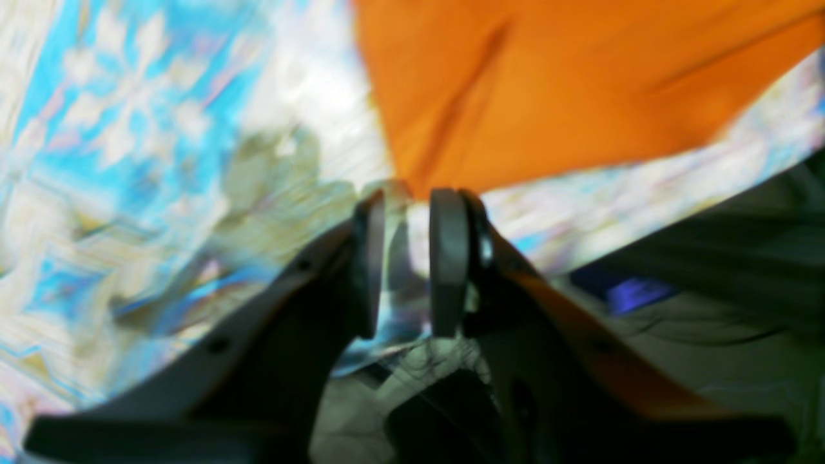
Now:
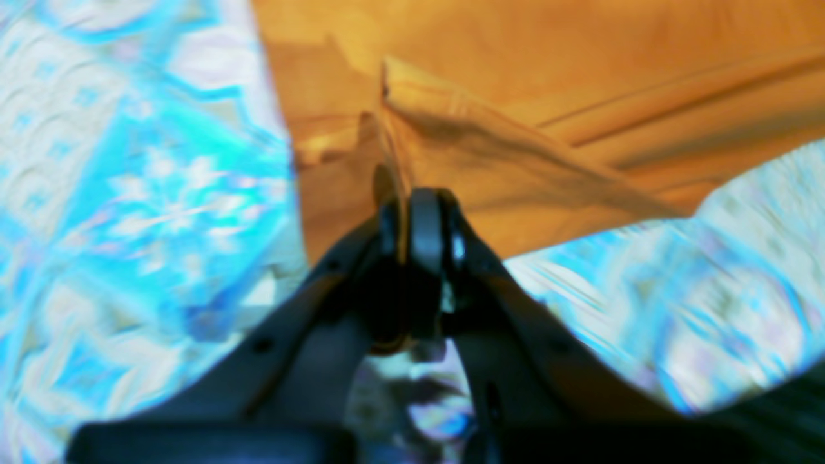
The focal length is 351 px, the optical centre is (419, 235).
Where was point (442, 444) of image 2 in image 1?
hidden
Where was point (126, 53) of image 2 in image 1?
out of view
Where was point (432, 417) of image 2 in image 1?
hidden
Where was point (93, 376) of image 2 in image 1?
[67, 288]
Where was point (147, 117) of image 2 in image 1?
out of view
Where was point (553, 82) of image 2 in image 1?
out of view
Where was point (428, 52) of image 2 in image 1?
out of view
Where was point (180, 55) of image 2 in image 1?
out of view
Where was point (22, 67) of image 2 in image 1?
out of view
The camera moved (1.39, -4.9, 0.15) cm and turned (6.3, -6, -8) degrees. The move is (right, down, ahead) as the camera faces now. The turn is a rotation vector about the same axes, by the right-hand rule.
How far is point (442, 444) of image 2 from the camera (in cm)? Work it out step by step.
Match in image 1: hidden, so can't triangulate
Estimated depth: about 16.7 cm
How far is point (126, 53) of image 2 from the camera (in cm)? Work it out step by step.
Match in image 1: out of view, so can't triangulate
Estimated depth: about 16.4 cm
